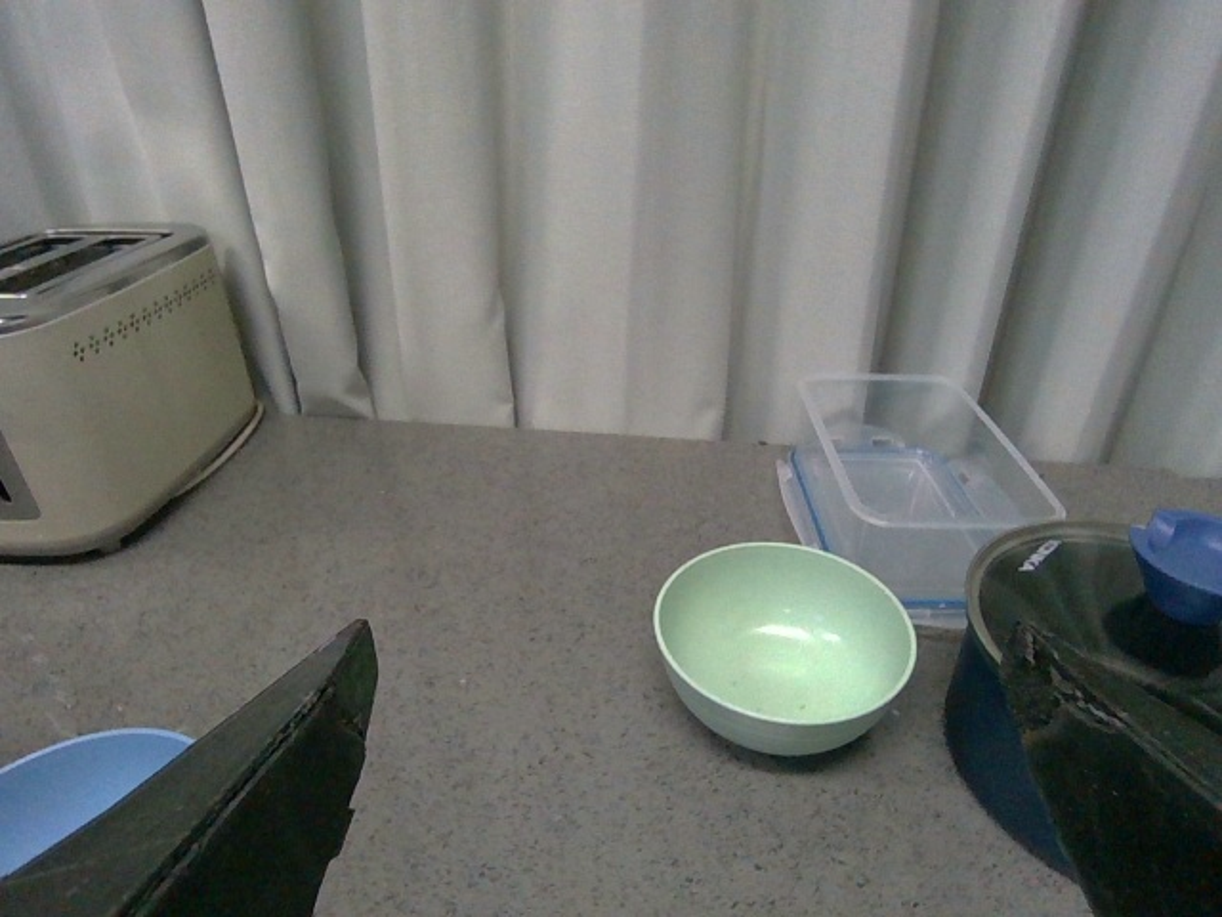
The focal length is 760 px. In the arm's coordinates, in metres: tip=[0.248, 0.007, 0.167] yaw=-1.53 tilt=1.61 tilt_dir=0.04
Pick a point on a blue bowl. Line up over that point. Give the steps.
Blue bowl: pixel (52, 791)
Where the gripper would land: below the image
Error right in the image ≈ -0.255 m
Error up in the image ≈ 0.144 m
Image right, in the arm's axes = (cos(yaw), sin(yaw)) = (cos(-1.53), sin(-1.53)) = (0.041, -0.999)
Image up, in the arm's axes = (-sin(yaw), cos(yaw)) = (0.999, 0.041)
Move = error right × image right + error up × image up = -0.255 × (0.041, -0.999) + 0.144 × (0.999, 0.041) = (0.133, 0.261) m
Goal = tip + move = (0.248, 0.007) + (0.133, 0.261) = (0.381, 0.268) m
Length of the move = √(0.133² + 0.261²) = 0.293 m
Already lined up (within 0.02 m)? 0.293 ≥ 0.02, so no
